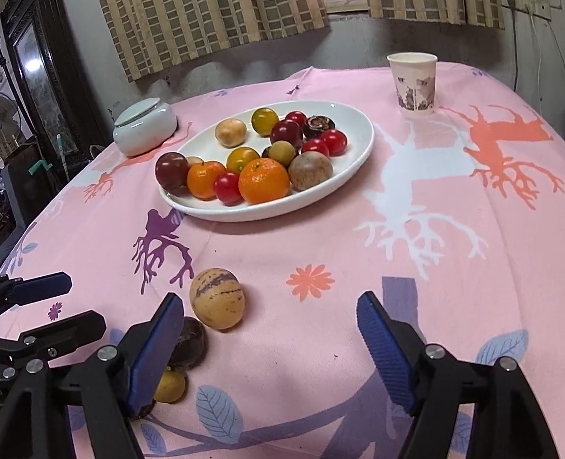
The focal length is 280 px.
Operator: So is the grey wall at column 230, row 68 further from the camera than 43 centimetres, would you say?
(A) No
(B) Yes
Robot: (B)
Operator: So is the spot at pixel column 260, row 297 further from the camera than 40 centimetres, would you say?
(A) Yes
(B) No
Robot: (B)
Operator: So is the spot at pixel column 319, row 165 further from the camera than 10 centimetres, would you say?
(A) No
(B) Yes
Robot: (B)
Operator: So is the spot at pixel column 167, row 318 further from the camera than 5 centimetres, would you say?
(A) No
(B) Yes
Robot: (B)
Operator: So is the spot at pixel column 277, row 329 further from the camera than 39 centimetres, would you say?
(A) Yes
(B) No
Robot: (B)
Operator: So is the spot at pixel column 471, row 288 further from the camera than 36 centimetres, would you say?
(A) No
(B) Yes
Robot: (A)
